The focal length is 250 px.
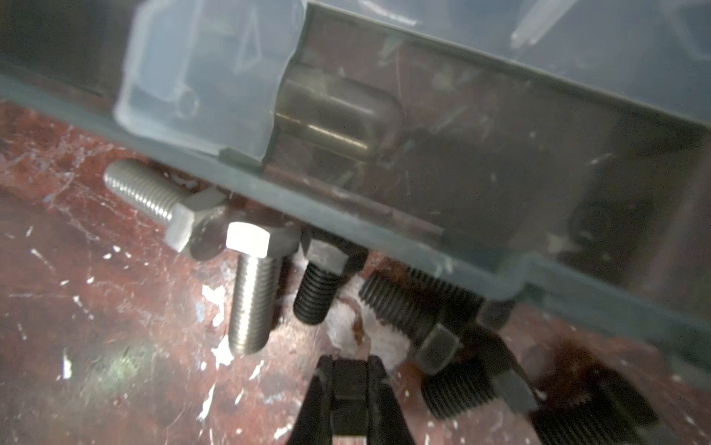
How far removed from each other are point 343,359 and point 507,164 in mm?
88

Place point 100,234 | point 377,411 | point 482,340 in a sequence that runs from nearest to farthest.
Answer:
point 377,411 < point 482,340 < point 100,234

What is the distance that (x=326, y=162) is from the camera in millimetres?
98

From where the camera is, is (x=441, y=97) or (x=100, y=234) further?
(x=100, y=234)

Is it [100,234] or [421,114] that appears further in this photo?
[100,234]

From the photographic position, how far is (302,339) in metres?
0.11

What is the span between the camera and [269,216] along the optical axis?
8.6 centimetres

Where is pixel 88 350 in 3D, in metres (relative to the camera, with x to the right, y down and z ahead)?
(-0.123, 0.057, 0.120)

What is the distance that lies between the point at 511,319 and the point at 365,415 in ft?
0.22

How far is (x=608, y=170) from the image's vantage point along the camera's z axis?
0.09 m

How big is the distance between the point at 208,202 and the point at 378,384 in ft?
0.26

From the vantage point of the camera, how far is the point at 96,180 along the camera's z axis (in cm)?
11.3

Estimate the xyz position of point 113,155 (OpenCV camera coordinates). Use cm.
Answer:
(-10.3, -2.9, 11.1)

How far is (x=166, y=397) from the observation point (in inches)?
4.57

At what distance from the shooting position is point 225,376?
11.1cm

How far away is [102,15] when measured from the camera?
4.16 inches

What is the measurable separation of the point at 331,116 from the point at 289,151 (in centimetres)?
2.1
